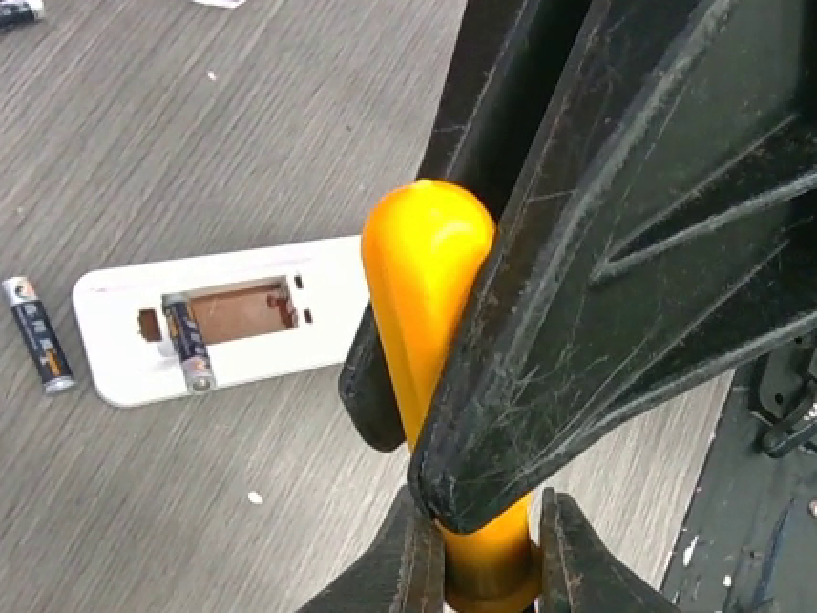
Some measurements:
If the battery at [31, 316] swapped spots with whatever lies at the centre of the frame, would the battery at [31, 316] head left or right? right
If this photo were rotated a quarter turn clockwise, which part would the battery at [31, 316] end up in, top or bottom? top
